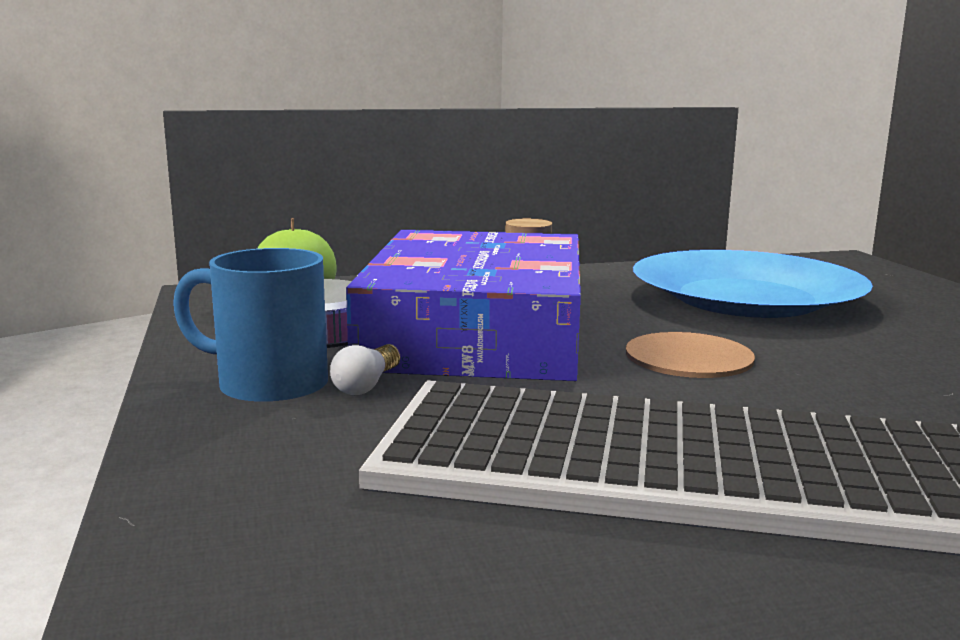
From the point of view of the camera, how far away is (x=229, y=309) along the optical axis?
559mm

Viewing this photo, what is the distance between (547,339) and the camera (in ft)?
1.98

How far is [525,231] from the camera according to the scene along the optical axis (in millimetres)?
804

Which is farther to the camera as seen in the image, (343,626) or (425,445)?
(425,445)

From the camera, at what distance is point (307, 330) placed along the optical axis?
1.880ft

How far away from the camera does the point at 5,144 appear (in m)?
3.48

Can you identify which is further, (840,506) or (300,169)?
(300,169)

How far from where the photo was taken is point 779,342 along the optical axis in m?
0.70

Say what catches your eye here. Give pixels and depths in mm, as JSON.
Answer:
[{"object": "bulb", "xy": [362, 367], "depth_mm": 568}, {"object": "keyboard", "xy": [679, 464], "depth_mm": 458}]

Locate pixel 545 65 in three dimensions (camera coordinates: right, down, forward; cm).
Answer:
(33.6, -130.4, 456.0)

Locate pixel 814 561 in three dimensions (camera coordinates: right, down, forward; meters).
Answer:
(0.149, 0.108, 0.397)

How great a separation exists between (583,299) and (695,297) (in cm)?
11.1

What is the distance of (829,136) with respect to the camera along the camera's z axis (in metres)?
3.38

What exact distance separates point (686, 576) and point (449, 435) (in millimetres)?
152

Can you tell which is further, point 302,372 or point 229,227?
point 229,227

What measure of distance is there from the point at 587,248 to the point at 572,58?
131.62 inches

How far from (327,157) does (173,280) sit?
3.08m

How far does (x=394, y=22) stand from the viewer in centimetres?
437.9
